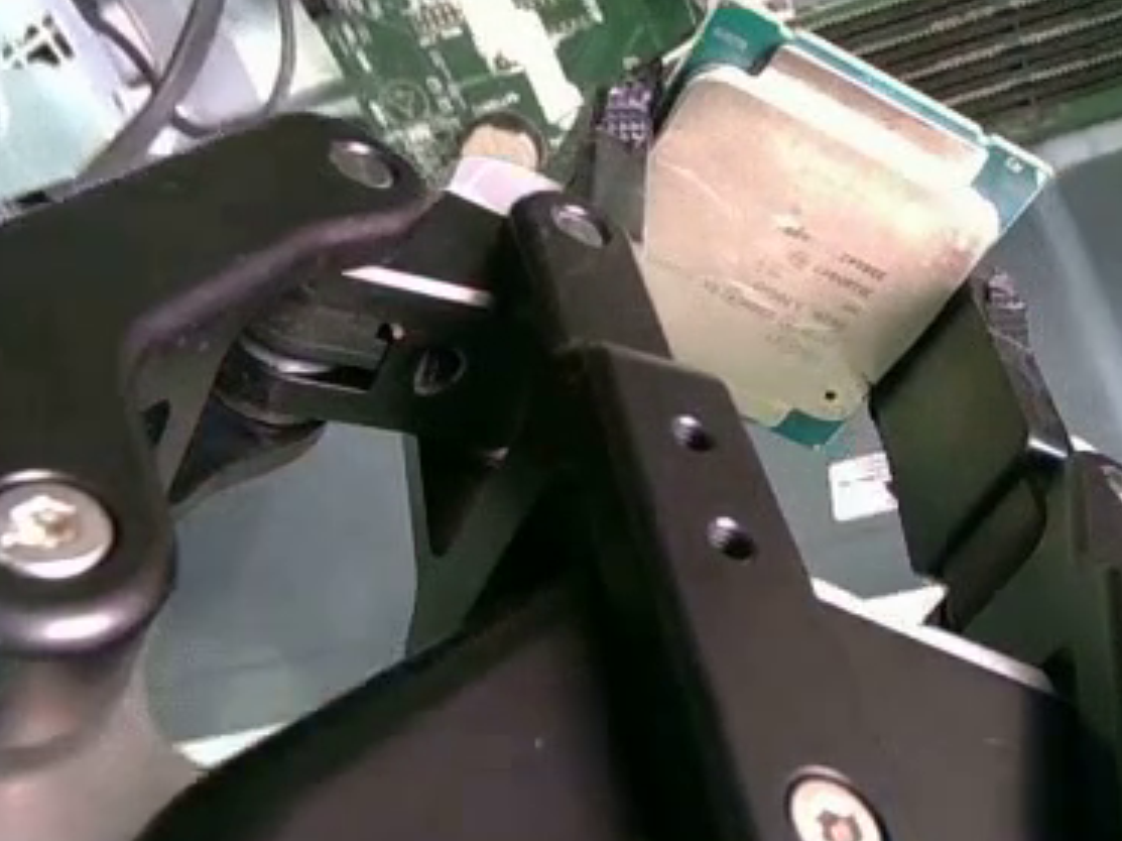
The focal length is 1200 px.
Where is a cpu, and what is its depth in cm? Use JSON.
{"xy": [812, 249], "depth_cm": 14.8}
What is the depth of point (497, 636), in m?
0.074
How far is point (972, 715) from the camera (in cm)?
8.8
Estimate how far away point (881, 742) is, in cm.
7.0
